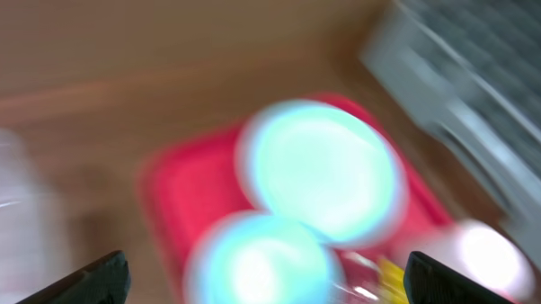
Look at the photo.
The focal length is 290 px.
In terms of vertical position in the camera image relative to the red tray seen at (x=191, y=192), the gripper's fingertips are further down.
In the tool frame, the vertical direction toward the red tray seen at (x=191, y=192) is down.
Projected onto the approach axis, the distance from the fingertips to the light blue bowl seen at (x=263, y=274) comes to 13.8 cm.
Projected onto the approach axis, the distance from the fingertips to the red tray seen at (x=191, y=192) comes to 20.2 cm.
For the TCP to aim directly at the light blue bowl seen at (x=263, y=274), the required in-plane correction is 0.5 cm left and 15.2 cm down.
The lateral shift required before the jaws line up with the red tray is 8.5 cm left.
